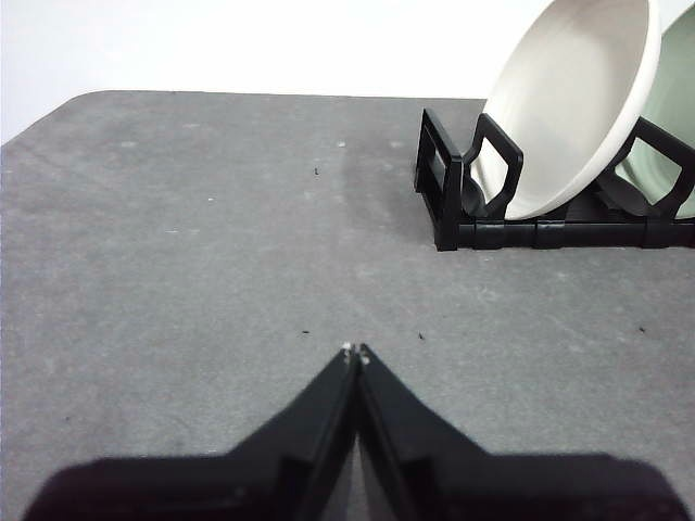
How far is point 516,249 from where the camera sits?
1.322 feet

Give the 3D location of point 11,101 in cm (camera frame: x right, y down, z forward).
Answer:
(-49.1, -22.8, 70.4)

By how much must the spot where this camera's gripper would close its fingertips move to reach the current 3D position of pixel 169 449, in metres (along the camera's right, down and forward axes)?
(-0.089, 0.064, 0.106)

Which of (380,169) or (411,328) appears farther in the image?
(380,169)

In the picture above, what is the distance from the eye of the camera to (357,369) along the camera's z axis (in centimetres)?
11.3

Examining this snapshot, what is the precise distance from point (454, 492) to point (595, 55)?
1.390ft

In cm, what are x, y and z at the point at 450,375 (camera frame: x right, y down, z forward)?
(5.5, 6.6, 28.6)

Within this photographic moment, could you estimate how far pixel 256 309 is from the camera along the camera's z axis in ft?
1.069

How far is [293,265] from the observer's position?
14.53 inches

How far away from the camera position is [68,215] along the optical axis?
41.5cm

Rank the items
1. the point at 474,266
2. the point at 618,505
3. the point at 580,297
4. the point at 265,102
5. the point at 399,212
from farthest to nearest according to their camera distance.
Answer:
the point at 265,102
the point at 399,212
the point at 474,266
the point at 580,297
the point at 618,505

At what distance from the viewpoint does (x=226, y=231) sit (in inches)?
15.91

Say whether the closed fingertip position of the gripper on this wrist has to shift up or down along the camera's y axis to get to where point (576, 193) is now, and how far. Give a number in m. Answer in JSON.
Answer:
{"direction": "up", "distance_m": 0.074}

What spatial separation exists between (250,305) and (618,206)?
0.332 metres

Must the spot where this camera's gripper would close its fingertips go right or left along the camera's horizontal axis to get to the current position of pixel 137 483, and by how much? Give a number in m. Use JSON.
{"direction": "left", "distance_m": 0.023}

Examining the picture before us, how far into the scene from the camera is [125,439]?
0.796 ft

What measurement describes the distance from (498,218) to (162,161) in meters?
0.343

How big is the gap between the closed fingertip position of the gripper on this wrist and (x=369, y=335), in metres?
0.179

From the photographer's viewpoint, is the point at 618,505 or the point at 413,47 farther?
the point at 413,47

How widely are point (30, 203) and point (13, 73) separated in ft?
1.264

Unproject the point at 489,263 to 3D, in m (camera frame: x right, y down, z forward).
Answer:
(0.104, 0.001, 0.384)

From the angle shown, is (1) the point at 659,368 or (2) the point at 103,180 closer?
(1) the point at 659,368

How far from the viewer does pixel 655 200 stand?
44.9 cm

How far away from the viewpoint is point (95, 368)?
279 millimetres

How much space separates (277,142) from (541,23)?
0.294m

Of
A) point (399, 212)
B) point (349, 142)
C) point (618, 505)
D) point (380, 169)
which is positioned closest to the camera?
point (618, 505)

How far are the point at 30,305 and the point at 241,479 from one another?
332 millimetres
